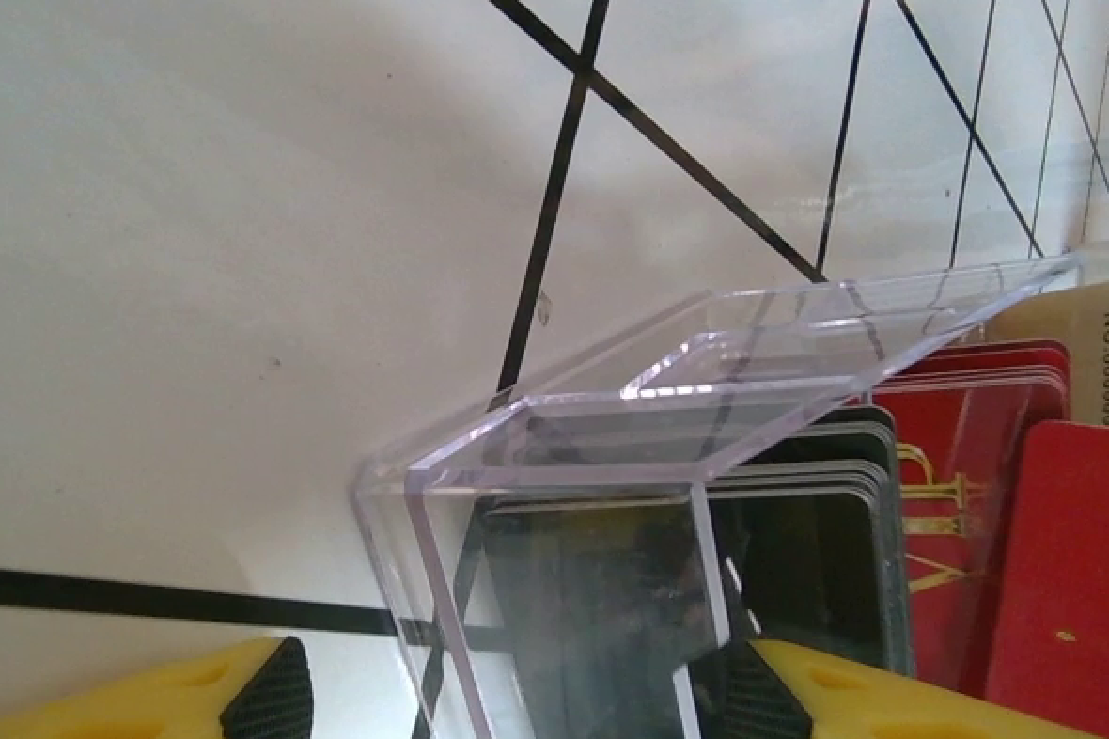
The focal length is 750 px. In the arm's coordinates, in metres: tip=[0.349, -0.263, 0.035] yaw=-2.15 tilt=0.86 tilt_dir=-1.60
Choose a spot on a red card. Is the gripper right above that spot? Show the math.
Red card: at (1051, 647)
Spot straight below the gripper: (396, 622)
Gap right in the picture ≈ 0.068 m
Gap up in the picture ≈ -0.003 m
Picture right, in the arm's axes = (cos(yaw), sin(yaw)) = (cos(-2.15), sin(-2.15)) = (-0.547, -0.837)
Picture up, in the arm's axes = (-sin(yaw), cos(yaw)) = (0.837, -0.547)
Move = gap right × picture right + gap up × picture up = 0.068 × (-0.547, -0.837) + (-0.003) × (0.837, -0.547) = (-0.040, -0.055) m
Target = tip + move = (0.349, -0.263) + (-0.040, -0.055) = (0.309, -0.318) m
Distance to move = √((-0.040)² + (-0.055)²) = 0.068 m
Lined up (within 0.02 m)? 0.068 ≥ 0.02, so no
